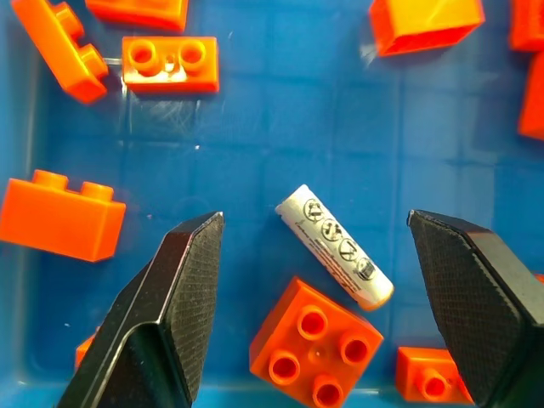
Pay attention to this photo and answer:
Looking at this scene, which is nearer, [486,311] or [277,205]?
[486,311]

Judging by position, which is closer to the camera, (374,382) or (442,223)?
(442,223)

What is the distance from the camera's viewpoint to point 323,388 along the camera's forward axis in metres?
0.114

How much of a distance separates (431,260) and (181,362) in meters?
0.067

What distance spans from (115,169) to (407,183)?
0.117m

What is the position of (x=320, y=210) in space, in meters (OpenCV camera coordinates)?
(0.019, 0.002, 0.121)

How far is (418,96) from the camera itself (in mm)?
140

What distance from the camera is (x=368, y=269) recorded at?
0.397ft

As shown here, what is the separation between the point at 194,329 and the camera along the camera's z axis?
7.4cm

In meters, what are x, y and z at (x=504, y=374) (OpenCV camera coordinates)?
(0.043, 0.031, 0.061)

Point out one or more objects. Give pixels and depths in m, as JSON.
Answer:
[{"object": "slim white battery", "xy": [335, 247], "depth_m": 0.120}, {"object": "orange brick", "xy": [314, 338], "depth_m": 0.112}]

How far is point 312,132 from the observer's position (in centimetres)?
13.6

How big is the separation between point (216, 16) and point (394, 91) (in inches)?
3.11

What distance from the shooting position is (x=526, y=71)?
0.143 metres

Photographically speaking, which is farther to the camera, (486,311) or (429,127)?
(429,127)

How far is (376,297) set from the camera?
0.396 ft

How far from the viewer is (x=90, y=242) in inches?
4.24

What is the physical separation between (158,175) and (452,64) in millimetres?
131
